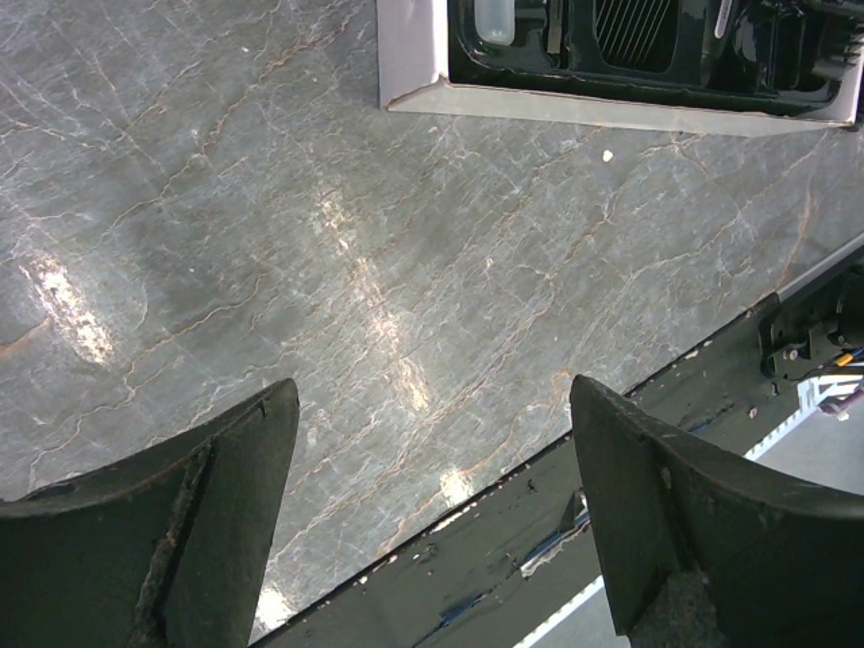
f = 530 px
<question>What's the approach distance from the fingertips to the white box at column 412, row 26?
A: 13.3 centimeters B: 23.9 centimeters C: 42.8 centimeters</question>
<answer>A</answer>
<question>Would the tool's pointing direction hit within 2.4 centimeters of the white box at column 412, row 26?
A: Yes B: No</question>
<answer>B</answer>
